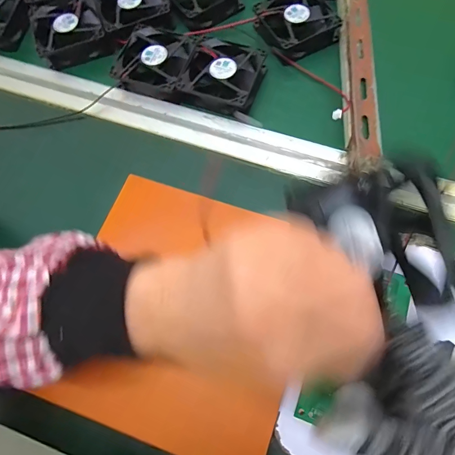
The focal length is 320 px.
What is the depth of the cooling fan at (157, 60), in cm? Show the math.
Edge pixels: (119, 52), (184, 70)
Real size: about 7.8 cm
Size in pixels = sqrt((184 - 119)^2 + (70 - 52)^2) = 67 px
Depth = focal length * real size / size in pixels = 320 * 7.8 / 67 = 37.3 cm
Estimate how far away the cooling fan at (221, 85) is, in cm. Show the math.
Edge pixels: (186, 68), (259, 87)
Real size: about 8.6 cm
Size in pixels = sqrt((259 - 186)^2 + (87 - 68)^2) = 75 px
Depth = focal length * real size / size in pixels = 320 * 8.6 / 75 = 36.7 cm
